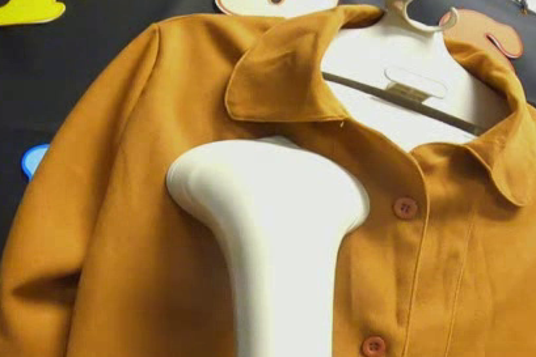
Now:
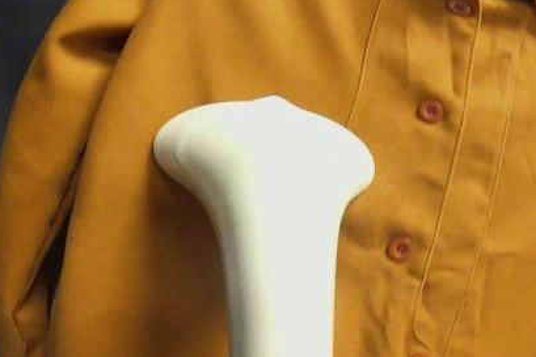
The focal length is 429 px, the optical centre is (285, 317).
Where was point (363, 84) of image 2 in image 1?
hidden
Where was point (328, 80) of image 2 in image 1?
hidden
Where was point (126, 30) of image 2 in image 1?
[72, 265]
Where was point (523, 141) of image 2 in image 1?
[464, 344]
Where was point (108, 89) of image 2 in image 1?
[66, 335]
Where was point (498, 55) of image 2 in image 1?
[443, 254]
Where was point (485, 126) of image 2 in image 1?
[425, 338]
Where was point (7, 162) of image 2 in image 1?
out of view
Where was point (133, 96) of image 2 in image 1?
[90, 347]
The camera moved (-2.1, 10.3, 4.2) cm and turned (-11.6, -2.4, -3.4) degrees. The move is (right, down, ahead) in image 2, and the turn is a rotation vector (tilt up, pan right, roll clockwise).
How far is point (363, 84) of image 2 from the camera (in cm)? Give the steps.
Match in image 1: hidden, so can't triangulate
Depth by eye ≈ 21.0 cm
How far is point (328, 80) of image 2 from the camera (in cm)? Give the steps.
Match in image 1: hidden, so can't triangulate
Depth by eye ≈ 20.7 cm
